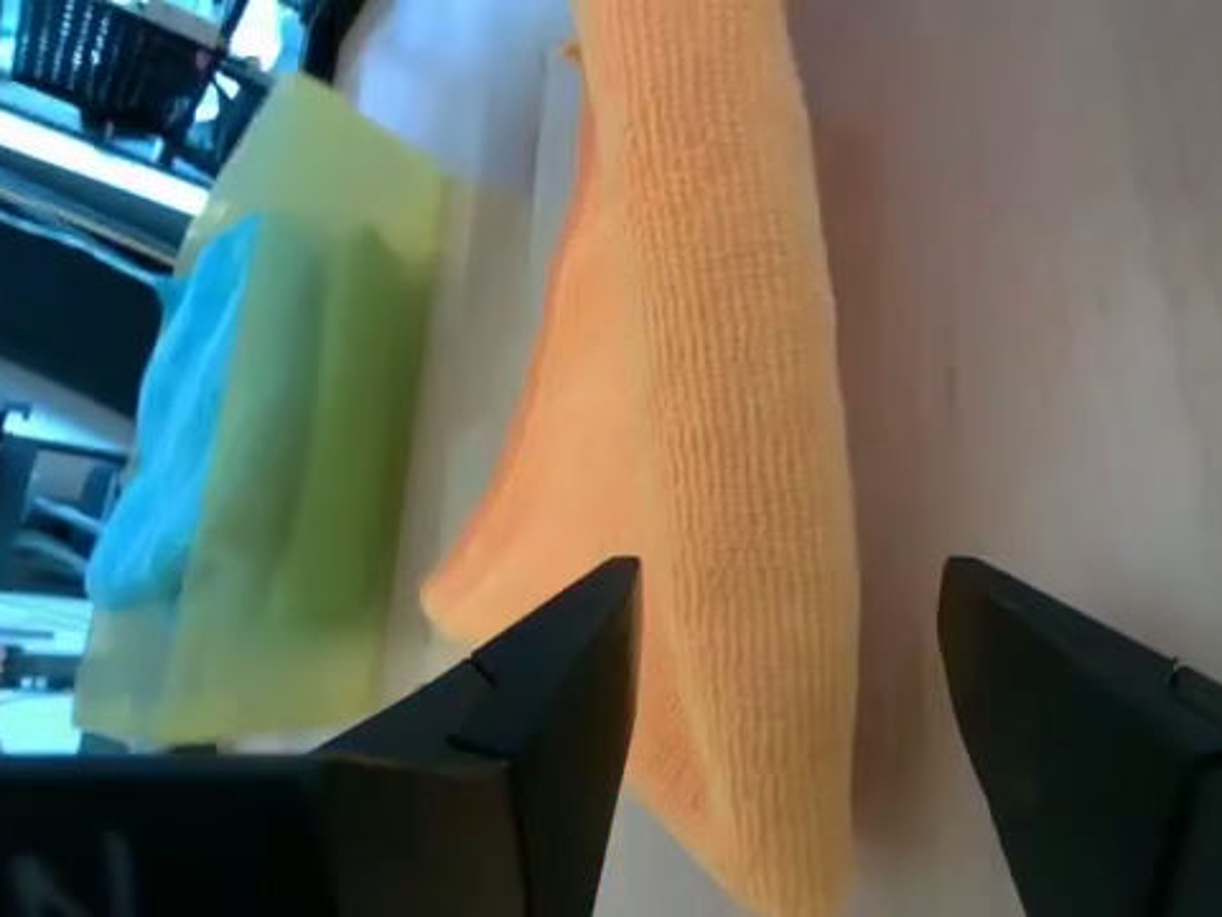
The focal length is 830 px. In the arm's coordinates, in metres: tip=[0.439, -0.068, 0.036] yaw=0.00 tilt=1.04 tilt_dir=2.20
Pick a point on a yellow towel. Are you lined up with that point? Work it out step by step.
Yellow towel: pixel (673, 467)
Spot straight below the gripper: (829, 620)
Gap right in the image ≈ -0.012 m
Gap up in the image ≈ 0.021 m
Image right, in the arm's axes = (cos(yaw), sin(yaw)) = (cos(0.00), sin(0.00)) = (1.000, 0.000)
Image up, in the arm's axes = (-sin(yaw), cos(yaw)) = (0.000, 1.000)
Move = gap right × image right + gap up × image up = -0.012 × (1.000, 0.000) + 0.021 × (0.000, 1.000) = (-0.012, 0.021) m
Goal = tip + move = (0.439, -0.068) + (-0.012, 0.021) = (0.427, -0.047) m
Distance to move = √((-0.012)² + 0.021²) = 0.024 m
Lined up (within 0.02 m)? 0.024 ≥ 0.02, so no
